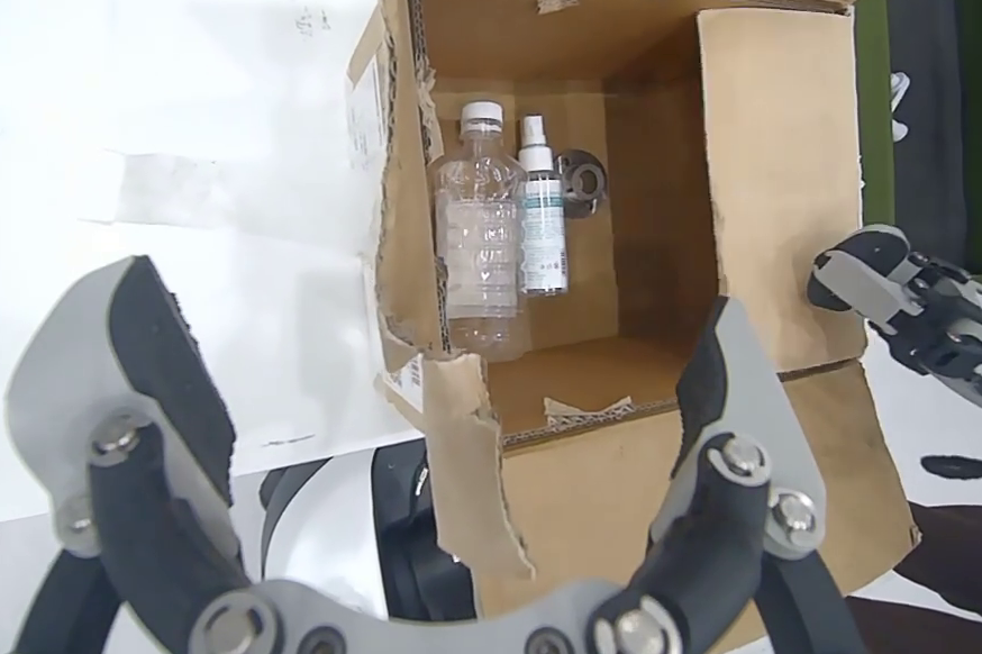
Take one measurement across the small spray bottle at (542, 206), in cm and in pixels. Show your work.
True size ≈ 13.8 cm
Edges: (541, 114), (544, 295)
Size in the image = √((544 − 541)² + (295 − 114)²) = 181 px
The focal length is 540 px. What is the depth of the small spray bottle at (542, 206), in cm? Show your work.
Distance = focal length × true size / size in the image = 540 × 13.8 / 181 = 41.2 cm
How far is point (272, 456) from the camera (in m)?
0.382
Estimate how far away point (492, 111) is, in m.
0.376
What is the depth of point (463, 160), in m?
0.378
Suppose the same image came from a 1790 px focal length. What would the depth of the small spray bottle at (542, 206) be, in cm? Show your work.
Distance = focal length × true size / size in the image = 1790 × 13.8 / 181 = 136.5 cm
